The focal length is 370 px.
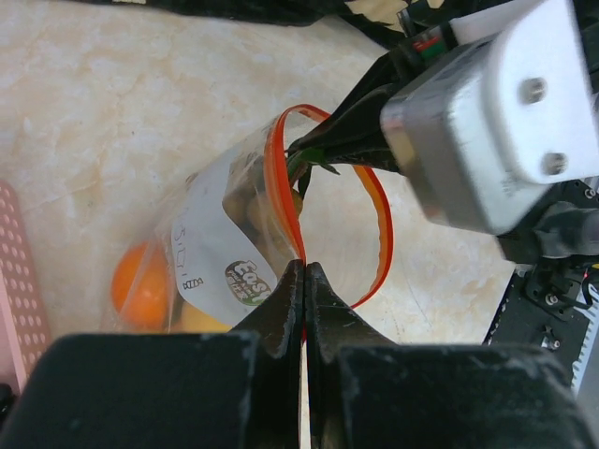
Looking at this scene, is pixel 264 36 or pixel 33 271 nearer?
pixel 33 271

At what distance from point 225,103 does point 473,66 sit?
14.89 inches

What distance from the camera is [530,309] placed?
0.444 meters

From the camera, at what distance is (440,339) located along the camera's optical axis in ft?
1.351

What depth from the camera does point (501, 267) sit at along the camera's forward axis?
454 millimetres

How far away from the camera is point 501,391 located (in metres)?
0.031

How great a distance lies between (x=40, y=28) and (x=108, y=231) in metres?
0.239

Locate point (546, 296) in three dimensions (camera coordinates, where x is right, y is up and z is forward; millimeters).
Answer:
(298, -88, 446)

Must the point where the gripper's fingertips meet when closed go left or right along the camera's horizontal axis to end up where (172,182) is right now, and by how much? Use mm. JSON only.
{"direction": "left", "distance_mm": 140}

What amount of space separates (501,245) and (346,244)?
314 mm

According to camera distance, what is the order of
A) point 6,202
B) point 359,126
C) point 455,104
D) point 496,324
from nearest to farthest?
point 455,104
point 359,126
point 6,202
point 496,324

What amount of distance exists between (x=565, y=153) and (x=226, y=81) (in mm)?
403

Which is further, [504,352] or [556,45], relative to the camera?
[556,45]

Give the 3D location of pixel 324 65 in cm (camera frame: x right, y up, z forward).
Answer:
(2.6, 20.5, 46.6)

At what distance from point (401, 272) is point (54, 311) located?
0.352 m

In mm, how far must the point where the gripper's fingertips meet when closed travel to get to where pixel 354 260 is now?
268

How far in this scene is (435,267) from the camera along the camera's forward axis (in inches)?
17.01

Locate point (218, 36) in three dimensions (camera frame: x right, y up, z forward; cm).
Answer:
(-10.4, 22.8, 44.0)

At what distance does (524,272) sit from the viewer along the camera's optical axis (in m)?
0.458

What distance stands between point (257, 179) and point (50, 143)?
306mm

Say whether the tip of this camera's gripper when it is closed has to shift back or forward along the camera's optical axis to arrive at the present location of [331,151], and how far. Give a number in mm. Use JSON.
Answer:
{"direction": "forward", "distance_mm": 69}

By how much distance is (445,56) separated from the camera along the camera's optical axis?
0.109 meters

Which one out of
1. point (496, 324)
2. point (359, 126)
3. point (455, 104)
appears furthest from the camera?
point (496, 324)

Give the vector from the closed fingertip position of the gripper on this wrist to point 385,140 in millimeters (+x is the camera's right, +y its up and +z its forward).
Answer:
(38, 60, 27)

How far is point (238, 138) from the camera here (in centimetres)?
41.4

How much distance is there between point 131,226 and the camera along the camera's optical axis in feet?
1.196

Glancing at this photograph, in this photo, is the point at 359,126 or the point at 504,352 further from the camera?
the point at 359,126
